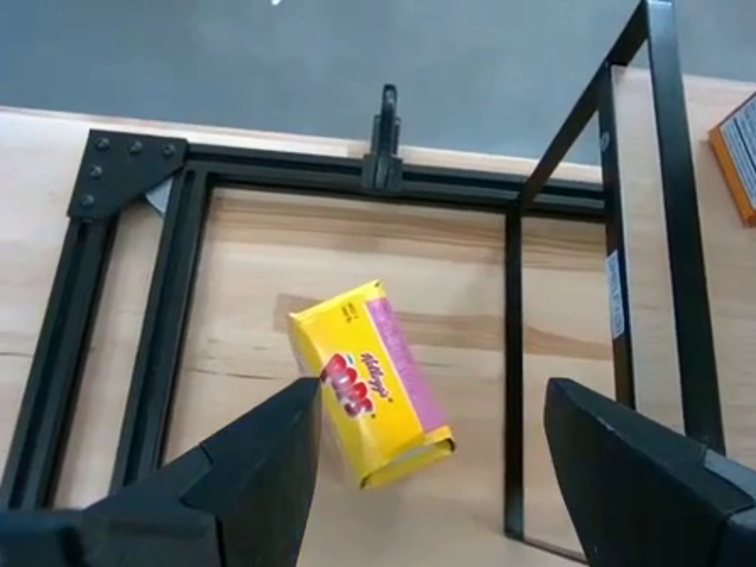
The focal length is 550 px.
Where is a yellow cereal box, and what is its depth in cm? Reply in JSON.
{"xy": [350, 347], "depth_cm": 21.2}
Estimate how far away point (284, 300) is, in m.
0.35
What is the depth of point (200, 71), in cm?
141.1
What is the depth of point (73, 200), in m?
0.34
